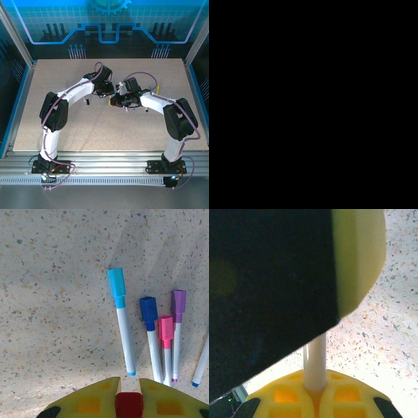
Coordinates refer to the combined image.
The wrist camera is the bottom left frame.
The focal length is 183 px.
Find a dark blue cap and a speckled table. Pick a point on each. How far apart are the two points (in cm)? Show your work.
Dark blue cap: at (148, 309), depth ≈ 17.4 cm
Speckled table: at (42, 302), depth ≈ 14.5 cm
Difference across the image ≈ 8.8 cm
Depth difference = 17.4 - 14.5 = 2.9 cm
Distance = √(difference across the image² + depth difference²) = √(8.8² + 2.9²) = 9.3 cm
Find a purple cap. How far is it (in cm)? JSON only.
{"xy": [178, 301], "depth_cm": 19.0}
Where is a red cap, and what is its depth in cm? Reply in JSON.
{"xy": [129, 412], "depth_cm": 7.3}
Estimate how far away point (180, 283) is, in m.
0.201
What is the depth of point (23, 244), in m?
0.132
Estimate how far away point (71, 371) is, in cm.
16.6
